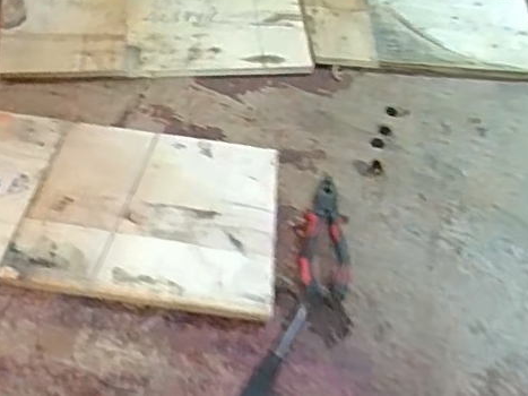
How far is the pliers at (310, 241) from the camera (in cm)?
77.4
